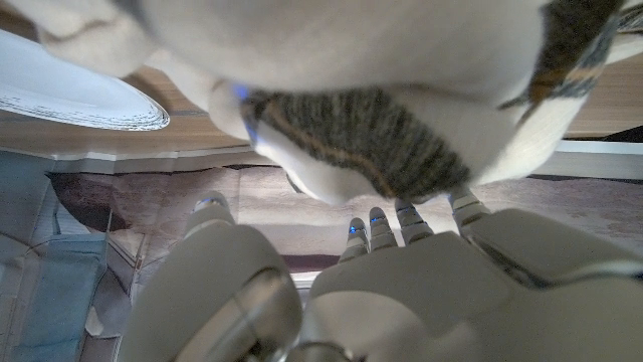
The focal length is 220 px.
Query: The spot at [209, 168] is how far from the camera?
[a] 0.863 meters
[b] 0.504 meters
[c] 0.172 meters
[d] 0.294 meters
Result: [b]
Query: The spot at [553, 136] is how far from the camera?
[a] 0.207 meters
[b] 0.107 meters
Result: [b]
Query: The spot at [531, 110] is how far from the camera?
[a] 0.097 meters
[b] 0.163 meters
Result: [a]
